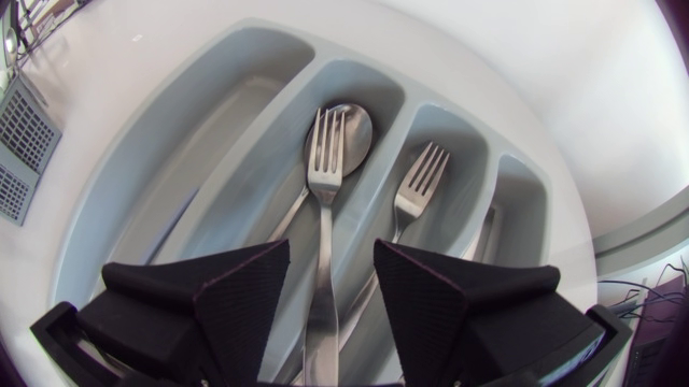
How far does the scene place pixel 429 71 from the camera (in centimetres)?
24.9

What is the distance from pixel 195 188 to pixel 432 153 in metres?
0.17

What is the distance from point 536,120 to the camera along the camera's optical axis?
10.22 inches

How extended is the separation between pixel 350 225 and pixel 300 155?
2.81 inches

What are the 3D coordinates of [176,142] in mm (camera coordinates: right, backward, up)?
(-122, -159, 30)

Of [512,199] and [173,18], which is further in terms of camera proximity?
[173,18]

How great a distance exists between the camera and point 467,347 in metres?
0.04

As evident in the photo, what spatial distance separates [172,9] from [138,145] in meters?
0.33

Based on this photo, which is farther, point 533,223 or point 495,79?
point 495,79

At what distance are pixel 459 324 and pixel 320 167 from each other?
124 millimetres

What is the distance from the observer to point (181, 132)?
160 mm

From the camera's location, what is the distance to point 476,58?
292 mm

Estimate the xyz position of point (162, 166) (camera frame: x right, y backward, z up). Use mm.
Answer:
(-132, -154, 12)

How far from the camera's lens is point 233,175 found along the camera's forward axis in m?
0.11

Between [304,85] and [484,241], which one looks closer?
[304,85]

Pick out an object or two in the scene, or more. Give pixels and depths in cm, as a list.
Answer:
- spoon (361, 128): 16.3 cm
- fork (326, 184): 15.4 cm

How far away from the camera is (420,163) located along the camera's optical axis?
16.8cm

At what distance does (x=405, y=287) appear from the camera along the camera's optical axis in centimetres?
8.6
